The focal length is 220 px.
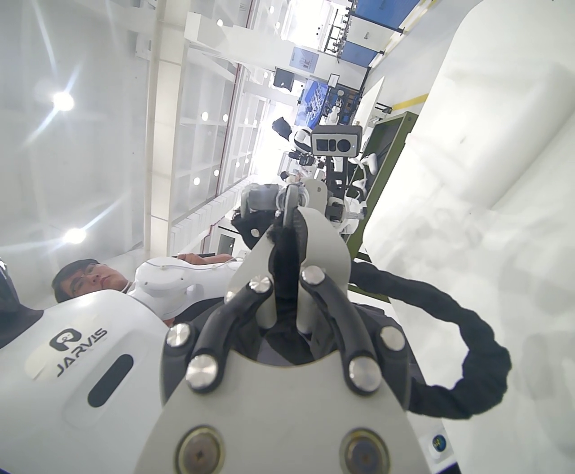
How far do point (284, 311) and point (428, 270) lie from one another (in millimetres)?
327

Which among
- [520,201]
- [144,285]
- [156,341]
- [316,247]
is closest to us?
[316,247]

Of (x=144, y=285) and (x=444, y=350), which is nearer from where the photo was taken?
(x=444, y=350)

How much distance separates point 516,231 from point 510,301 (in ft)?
0.243

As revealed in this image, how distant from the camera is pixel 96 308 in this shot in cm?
31.6

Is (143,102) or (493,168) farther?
(143,102)

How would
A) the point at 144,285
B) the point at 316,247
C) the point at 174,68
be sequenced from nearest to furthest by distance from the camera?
1. the point at 316,247
2. the point at 144,285
3. the point at 174,68

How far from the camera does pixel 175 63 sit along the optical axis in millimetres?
3712

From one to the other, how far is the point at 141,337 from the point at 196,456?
1.140 ft

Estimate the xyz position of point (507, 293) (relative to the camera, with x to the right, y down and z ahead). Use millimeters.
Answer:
(228, 67, 206)

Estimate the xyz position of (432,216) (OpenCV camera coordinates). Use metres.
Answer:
(0.264, -0.022, 0.377)

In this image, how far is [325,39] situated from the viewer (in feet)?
19.064

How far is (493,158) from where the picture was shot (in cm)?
23.0

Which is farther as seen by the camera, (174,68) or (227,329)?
(174,68)

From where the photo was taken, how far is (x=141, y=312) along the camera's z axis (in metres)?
0.348

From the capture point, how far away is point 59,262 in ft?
10.904

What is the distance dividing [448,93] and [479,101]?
123 mm

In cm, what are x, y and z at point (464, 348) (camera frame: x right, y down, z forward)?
(20.6, 13.7, 23.2)

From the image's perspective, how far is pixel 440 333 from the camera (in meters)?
0.275

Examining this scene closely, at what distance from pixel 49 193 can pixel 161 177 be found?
1.824 m

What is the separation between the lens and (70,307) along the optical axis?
1.010ft

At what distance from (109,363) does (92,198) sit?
4.974 meters

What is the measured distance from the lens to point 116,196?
14.145 feet
